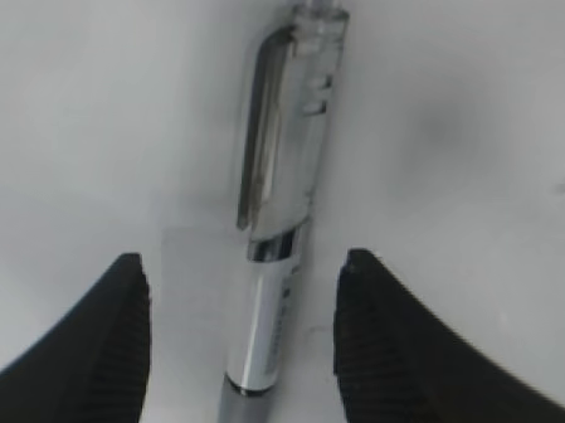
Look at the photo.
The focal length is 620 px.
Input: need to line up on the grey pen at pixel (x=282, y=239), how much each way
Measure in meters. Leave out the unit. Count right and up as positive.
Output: (0.009, 0.003)
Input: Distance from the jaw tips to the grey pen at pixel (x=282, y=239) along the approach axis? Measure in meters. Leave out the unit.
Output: 0.006
